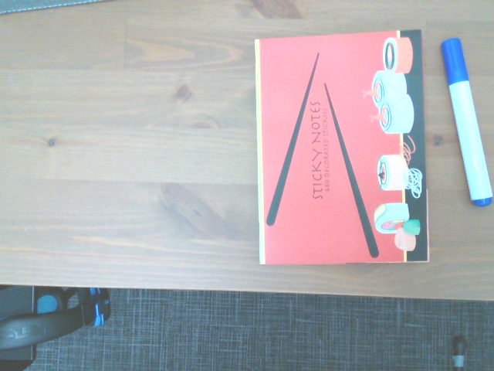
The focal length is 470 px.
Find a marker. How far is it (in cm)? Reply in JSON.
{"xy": [471, 143], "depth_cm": 36.6}
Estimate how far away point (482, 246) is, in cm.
37.4
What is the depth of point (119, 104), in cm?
38.7
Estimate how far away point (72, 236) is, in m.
0.382
